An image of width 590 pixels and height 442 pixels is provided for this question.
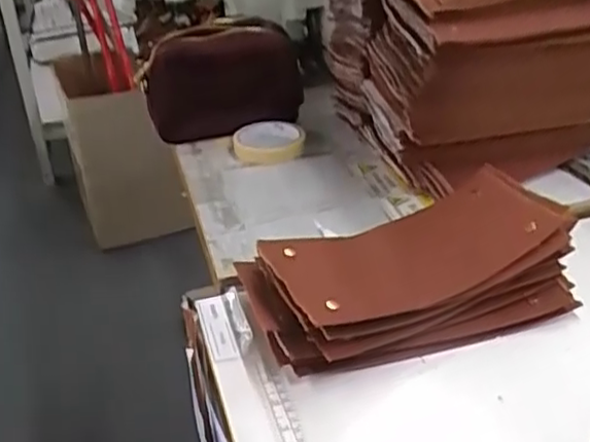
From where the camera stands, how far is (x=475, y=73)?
666mm

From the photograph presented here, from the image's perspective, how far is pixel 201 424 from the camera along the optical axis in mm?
502

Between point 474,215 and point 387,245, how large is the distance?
78 mm

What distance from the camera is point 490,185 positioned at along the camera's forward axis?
24.56 inches

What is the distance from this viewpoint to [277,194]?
749 millimetres

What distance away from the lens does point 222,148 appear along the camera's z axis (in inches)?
33.80

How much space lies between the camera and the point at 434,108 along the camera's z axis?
26.76 inches

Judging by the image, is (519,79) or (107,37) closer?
(519,79)

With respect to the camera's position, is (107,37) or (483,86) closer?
(483,86)

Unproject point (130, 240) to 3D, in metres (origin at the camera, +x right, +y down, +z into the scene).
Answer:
(-0.441, 0.051, 1.842)

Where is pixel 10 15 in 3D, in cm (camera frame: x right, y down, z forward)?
(-76.5, -55.3, 183.9)

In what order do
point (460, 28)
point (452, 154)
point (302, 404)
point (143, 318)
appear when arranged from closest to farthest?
point (302, 404)
point (460, 28)
point (452, 154)
point (143, 318)

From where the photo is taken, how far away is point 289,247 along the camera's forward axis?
0.587 metres

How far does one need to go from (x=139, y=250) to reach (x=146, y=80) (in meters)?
1.014

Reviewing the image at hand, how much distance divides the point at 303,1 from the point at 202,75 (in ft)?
1.031

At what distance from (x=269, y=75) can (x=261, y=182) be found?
16.7cm

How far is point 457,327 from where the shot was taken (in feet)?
1.855

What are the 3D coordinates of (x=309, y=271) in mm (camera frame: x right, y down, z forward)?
(12, 41, 563)

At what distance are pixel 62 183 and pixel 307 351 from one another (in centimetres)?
172.8

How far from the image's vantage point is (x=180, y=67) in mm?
789

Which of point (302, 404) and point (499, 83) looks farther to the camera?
point (499, 83)

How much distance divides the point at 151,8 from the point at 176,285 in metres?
0.724

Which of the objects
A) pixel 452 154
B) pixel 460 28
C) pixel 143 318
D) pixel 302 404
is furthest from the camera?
pixel 143 318
